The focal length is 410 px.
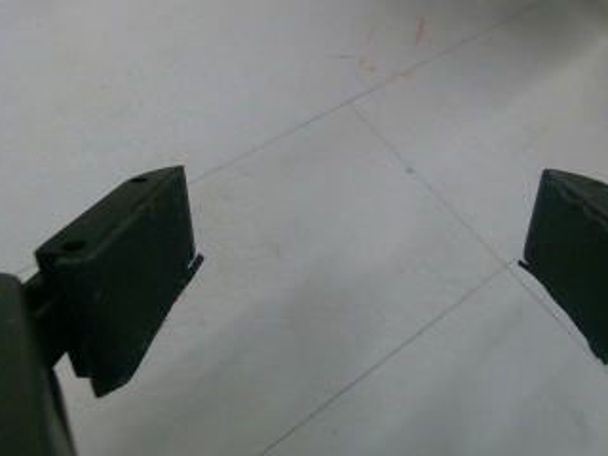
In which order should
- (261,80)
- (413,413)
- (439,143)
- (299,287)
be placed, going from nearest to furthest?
(413,413) < (299,287) < (439,143) < (261,80)

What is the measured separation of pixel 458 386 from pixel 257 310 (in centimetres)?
6.7

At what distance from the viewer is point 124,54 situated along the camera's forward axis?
196 millimetres

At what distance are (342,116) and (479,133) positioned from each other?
57 millimetres

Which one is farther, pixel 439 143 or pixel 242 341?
pixel 439 143

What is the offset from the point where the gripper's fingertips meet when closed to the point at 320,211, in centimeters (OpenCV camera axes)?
(-0.6, -0.1, 4.5)

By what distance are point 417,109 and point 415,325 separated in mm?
94

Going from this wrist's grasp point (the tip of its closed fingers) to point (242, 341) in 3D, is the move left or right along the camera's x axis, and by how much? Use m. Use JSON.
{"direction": "left", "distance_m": 0.031}

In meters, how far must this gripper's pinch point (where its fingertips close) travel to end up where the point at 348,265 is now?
0.038

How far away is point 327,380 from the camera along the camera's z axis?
0.124 metres

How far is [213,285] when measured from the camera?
0.459ft

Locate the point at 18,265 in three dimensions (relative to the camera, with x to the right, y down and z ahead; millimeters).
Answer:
(-97, 13, 146)

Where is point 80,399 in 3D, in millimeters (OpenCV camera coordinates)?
(-65, 50, 124)

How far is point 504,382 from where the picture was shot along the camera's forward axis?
12.0cm

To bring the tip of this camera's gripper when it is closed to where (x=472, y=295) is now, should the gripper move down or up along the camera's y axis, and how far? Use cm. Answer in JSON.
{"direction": "down", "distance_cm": 2.7}

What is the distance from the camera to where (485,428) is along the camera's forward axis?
115 millimetres

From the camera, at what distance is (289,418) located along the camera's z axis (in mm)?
119

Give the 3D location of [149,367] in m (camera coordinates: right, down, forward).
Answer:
(-0.047, 0.042, 0.128)

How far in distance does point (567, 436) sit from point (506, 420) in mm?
17

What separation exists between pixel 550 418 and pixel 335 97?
142 millimetres

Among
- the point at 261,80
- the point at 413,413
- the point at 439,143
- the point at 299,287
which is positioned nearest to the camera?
the point at 413,413

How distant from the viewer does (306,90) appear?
0.181 metres

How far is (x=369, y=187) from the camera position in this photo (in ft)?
0.513

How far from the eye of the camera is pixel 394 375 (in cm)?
12.3

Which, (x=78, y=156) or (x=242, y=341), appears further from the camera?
(x=78, y=156)

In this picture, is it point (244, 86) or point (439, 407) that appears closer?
point (439, 407)

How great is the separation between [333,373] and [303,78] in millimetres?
126
